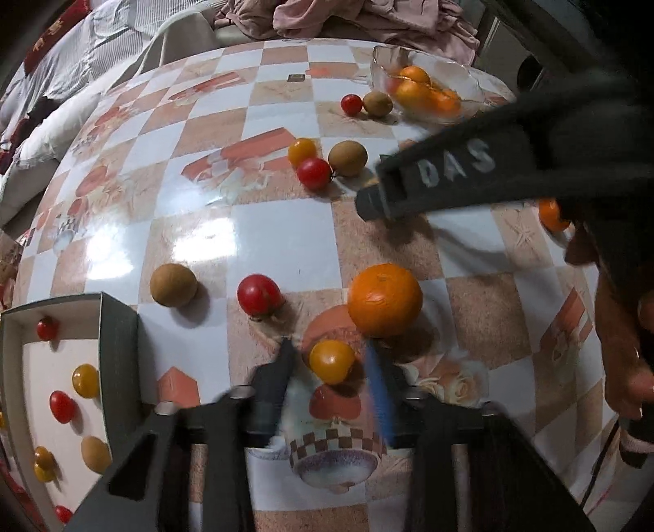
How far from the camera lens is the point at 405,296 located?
0.360 feet

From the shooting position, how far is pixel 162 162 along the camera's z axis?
0.169 meters

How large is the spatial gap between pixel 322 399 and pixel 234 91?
306 mm

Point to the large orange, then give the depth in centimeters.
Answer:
(384, 300), 10.9 centimeters

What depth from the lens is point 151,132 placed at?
0.185 meters

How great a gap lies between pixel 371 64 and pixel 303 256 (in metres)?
0.209

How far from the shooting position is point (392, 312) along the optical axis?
0.108 metres

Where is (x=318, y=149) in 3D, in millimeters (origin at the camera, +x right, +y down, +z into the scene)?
(-9, -102, 179)

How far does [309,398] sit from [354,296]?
5.8 centimetres

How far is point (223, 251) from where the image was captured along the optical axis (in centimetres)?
14.5

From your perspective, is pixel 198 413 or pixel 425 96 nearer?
pixel 198 413

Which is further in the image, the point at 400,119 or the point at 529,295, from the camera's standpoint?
the point at 400,119

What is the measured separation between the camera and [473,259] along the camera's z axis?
155 mm

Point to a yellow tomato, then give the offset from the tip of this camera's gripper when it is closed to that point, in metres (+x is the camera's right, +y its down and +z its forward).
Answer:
[331, 361], offset (0.001, 0.003, -0.019)

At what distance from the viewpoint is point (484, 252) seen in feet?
0.519

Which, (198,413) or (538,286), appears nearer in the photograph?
(198,413)

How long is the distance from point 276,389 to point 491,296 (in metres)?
0.148

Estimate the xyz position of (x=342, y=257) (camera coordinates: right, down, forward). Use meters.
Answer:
(0.008, -0.013, 0.148)

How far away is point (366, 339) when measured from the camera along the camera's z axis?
0.433 ft

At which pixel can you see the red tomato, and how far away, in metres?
[259,294], 0.118 metres
